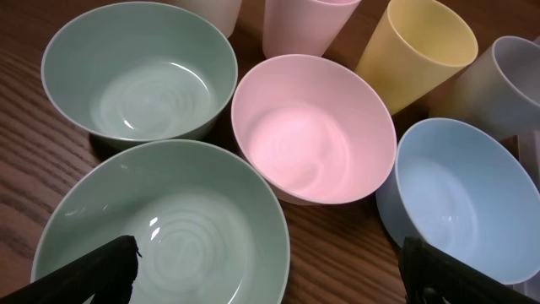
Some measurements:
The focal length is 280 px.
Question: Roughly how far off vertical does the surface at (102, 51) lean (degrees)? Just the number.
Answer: 14

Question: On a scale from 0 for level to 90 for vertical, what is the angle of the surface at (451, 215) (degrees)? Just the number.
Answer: 7

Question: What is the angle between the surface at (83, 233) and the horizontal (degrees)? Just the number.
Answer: 77

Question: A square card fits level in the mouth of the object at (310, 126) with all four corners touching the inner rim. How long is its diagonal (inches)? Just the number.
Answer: 4.5

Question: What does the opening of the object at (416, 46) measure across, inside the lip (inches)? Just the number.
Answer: 2.6

